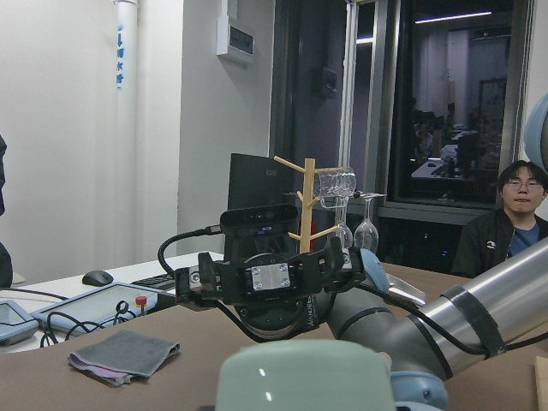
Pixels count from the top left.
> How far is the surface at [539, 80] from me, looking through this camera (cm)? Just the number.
196.5
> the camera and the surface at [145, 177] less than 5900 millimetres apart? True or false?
True
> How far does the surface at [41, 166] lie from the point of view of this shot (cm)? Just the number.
230.5
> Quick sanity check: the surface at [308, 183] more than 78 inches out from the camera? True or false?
False
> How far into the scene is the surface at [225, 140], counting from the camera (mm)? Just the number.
2777
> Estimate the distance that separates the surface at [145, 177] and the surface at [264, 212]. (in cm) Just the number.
231.0
